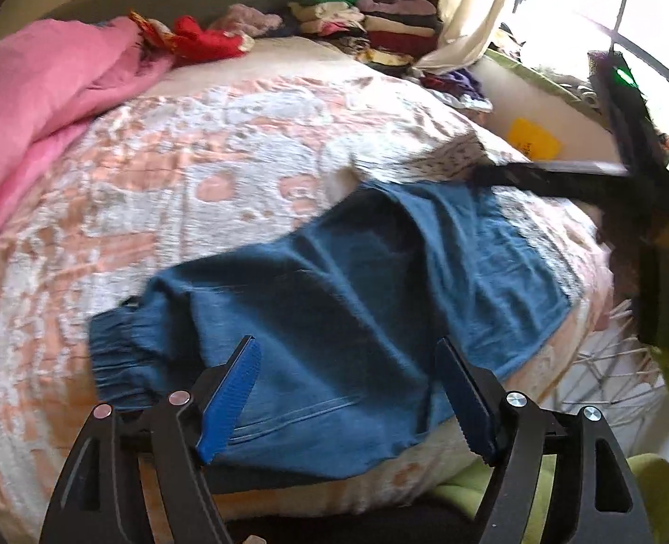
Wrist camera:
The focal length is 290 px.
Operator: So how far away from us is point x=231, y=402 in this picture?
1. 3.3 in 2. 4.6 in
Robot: 1.
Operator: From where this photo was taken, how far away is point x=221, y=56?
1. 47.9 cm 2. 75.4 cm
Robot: 2.
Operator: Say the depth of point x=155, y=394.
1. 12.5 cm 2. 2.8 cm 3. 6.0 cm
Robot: 1.
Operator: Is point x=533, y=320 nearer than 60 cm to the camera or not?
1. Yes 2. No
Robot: 1.
